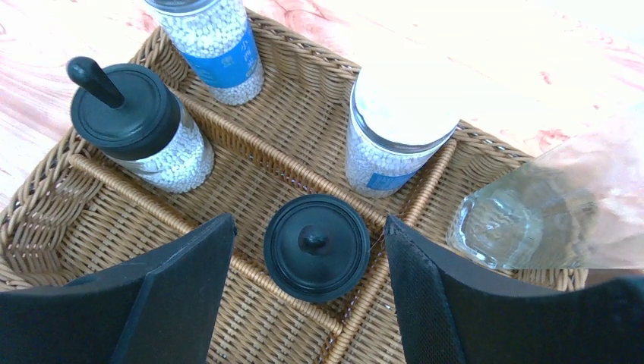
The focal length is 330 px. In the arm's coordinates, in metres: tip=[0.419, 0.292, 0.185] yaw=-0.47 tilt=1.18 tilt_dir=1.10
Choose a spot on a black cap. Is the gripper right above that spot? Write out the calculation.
Black cap: pixel (316, 238)
Going straight down, the gripper lands at: (308, 233)
Gap right in the picture ≈ 0.005 m
Gap up in the picture ≈ -0.003 m
Picture right, in the arm's axes = (cos(yaw), sin(yaw)) = (cos(-0.47), sin(-0.47)) = (0.892, -0.453)
Picture up, in the arm's axes = (-sin(yaw), cos(yaw)) = (0.453, 0.892)
Move = gap right × picture right + gap up × picture up = 0.005 × (0.892, -0.453) + (-0.003) × (0.453, 0.892) = (0.003, -0.005) m
Goal = tip + move = (0.419, 0.292) + (0.003, -0.005) = (0.422, 0.287) m
Distance to move = √(0.003² + (-0.005)²) = 0.006 m
Lined up (within 0.02 m)? 0.006 < 0.02, so yes
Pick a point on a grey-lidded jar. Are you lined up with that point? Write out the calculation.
Grey-lidded jar: pixel (131, 117)
Going straight down, the gripper lands at: (308, 233)
Gap right in the picture ≈ -0.114 m
Gap up in the picture ≈ 0.074 m
Picture right, in the arm's axes = (cos(yaw), sin(yaw)) = (cos(-0.47), sin(-0.47)) = (0.892, -0.453)
Picture up, in the arm's axes = (-sin(yaw), cos(yaw)) = (0.453, 0.892)
Move = gap right × picture right + gap up × picture up = -0.114 × (0.892, -0.453) + 0.074 × (0.453, 0.892) = (-0.068, 0.118) m
Goal = tip + move = (0.419, 0.292) + (-0.068, 0.118) = (0.351, 0.410) m
Distance to move = √((-0.068)² + 0.118²) = 0.136 m
Lined up (within 0.02 m)? 0.136 ≥ 0.02, so no
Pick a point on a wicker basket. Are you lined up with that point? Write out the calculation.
Wicker basket: pixel (86, 216)
Going straight down, the gripper lands at: (308, 233)
Gap right in the picture ≈ -0.208 m
Gap up in the picture ≈ 0.032 m
Picture right, in the arm's axes = (cos(yaw), sin(yaw)) = (cos(-0.47), sin(-0.47)) = (0.892, -0.453)
Picture up, in the arm's axes = (-sin(yaw), cos(yaw)) = (0.453, 0.892)
Move = gap right × picture right + gap up × picture up = -0.208 × (0.892, -0.453) + 0.032 × (0.453, 0.892) = (-0.171, 0.123) m
Goal = tip + move = (0.419, 0.292) + (-0.171, 0.123) = (0.248, 0.415) m
Distance to move = √((-0.171)² + 0.123²) = 0.211 m
Lined up (within 0.02 m)? 0.211 ≥ 0.02, so no
